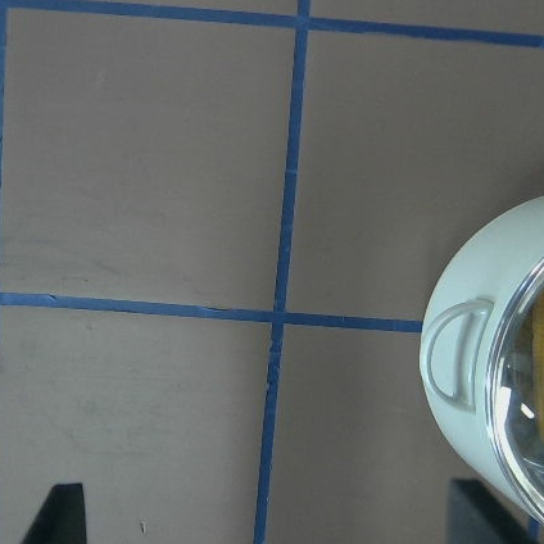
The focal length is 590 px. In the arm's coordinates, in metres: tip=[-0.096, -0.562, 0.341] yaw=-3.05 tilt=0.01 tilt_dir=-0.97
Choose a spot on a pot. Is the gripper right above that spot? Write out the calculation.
Pot: at (481, 370)
Going straight down, the gripper lands at: (232, 310)
Offset right in the image: about 0.153 m
Offset up in the image: about -0.020 m
Image right, in the arm's axes = (cos(yaw), sin(yaw)) = (cos(-3.05), sin(-3.05)) = (-0.996, -0.091)
Image up, in the arm's axes = (-sin(yaw), cos(yaw)) = (0.091, -0.996)
Move = offset right * image right + offset up * image up = 0.153 * (-0.996, -0.091) + (-0.020) * (0.091, -0.996) = (-0.154, 0.006) m
Target = tip + move = (-0.096, -0.562) + (-0.154, 0.006) = (-0.250, -0.556) m
Distance to move = sqrt((-0.154)^2 + 0.006^2) = 0.154 m
Lined up (within 0.02 m)? 0.154 >= 0.02, so no
